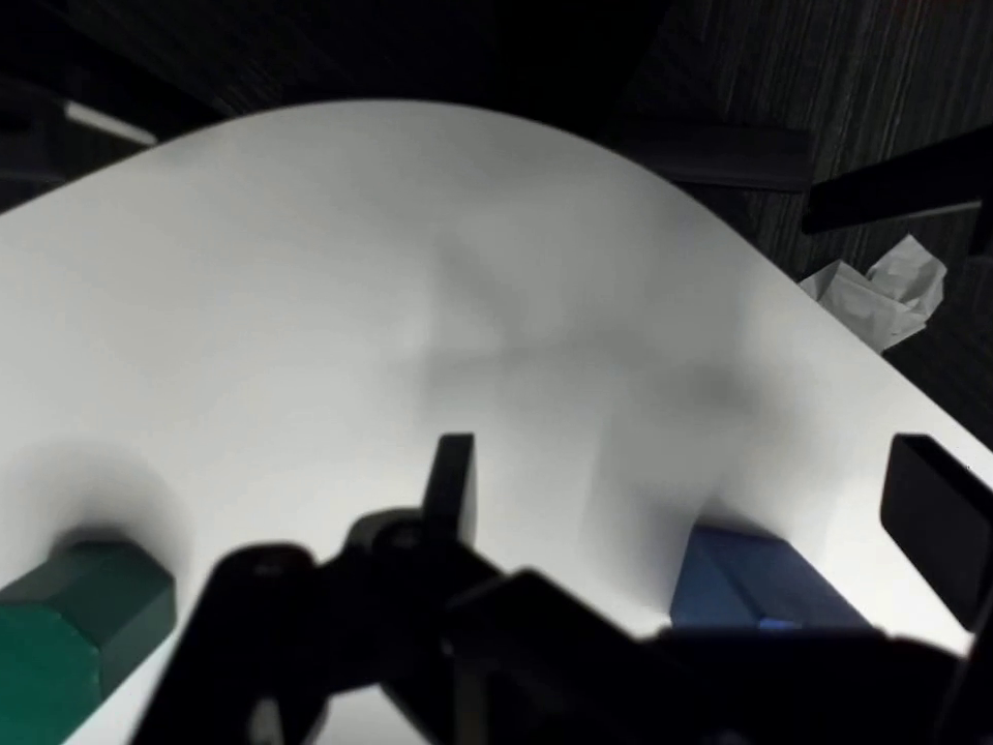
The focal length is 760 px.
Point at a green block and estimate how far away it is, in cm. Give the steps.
Position in the image: (21, 663)
Edge pixels: (1, 589), (108, 696)
Span in pixels = sqrt((108 - 1)^2 + (696 - 589)^2) = 151 px
True span: about 3.6 cm
Distance = focal length * true span / span in pixels = 760 * 3.6 / 151 = 18.1 cm
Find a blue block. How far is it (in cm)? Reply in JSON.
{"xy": [751, 584], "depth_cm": 19.0}
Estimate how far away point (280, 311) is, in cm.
20.3
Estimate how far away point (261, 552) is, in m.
0.11
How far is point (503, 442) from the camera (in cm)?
21.2
